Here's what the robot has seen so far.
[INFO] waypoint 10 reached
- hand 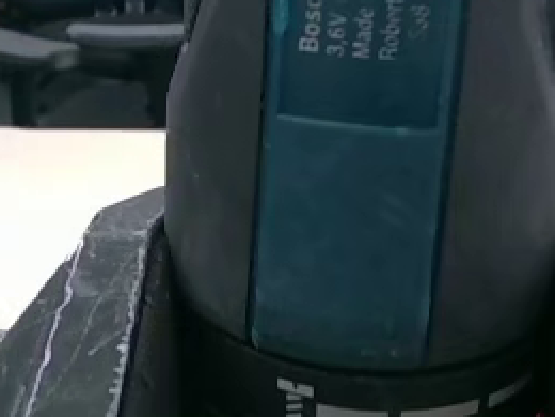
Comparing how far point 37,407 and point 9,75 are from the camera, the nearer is point 37,407.
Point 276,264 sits 0.069 m from the camera.
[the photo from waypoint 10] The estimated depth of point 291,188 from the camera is 0.066 m.
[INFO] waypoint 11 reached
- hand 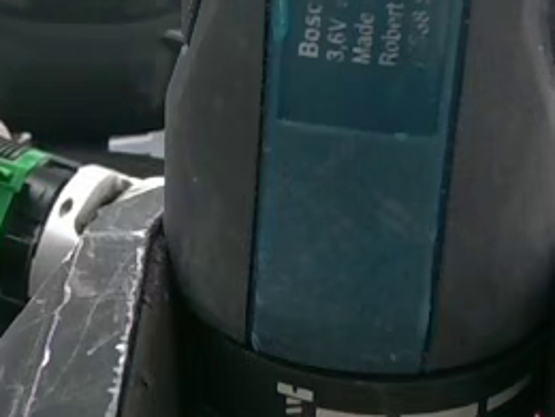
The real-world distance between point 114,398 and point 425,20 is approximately 0.035 m.
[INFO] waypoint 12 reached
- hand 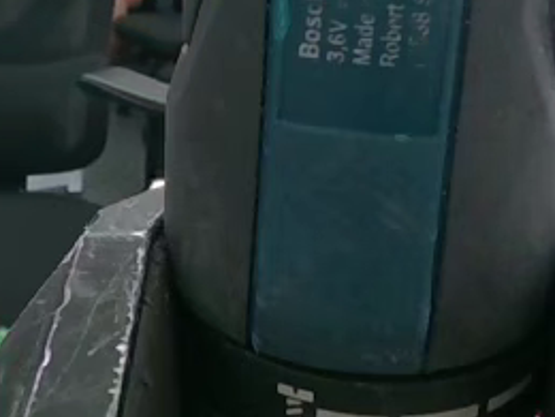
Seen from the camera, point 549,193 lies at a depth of 0.071 m.
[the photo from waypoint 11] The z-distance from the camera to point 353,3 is 0.061 m.
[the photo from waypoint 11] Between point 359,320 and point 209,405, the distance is 0.019 m.
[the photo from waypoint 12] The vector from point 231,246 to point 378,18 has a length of 0.023 m.
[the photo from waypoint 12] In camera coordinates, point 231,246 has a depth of 0.072 m.
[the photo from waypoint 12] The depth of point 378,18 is 0.062 m.
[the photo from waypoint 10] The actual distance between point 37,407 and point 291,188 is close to 0.024 m.
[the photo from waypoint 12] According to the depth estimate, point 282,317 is 0.072 m from the camera.
